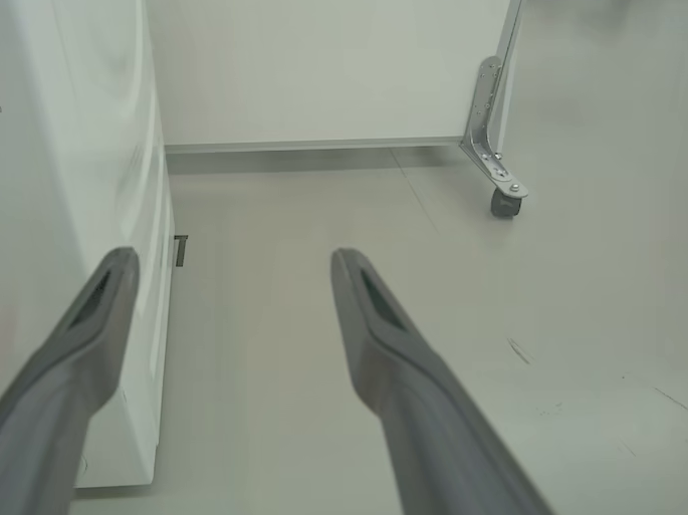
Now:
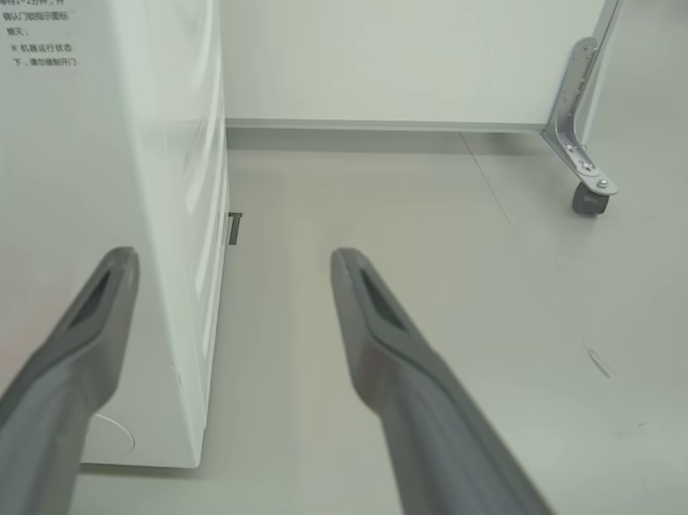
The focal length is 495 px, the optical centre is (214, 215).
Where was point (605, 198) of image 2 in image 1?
[518, 200]
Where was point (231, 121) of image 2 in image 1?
[170, 148]
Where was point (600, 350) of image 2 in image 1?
[519, 340]
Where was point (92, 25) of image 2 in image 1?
[15, 77]
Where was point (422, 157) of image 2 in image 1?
[354, 172]
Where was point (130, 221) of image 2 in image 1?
[61, 248]
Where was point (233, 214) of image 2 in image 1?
[178, 236]
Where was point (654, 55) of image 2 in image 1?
[560, 67]
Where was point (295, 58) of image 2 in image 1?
[230, 85]
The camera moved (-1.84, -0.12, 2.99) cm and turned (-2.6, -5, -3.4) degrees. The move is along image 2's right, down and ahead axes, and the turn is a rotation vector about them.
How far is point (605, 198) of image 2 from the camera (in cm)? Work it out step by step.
Same point in image 1: (518, 200)
Lens distortion: too large to triangulate
Estimated depth ≈ 74.7 cm
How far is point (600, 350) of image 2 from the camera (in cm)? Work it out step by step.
Same point in image 1: (519, 340)
Lens distortion: too large to triangulate
Estimated depth ≈ 57.3 cm
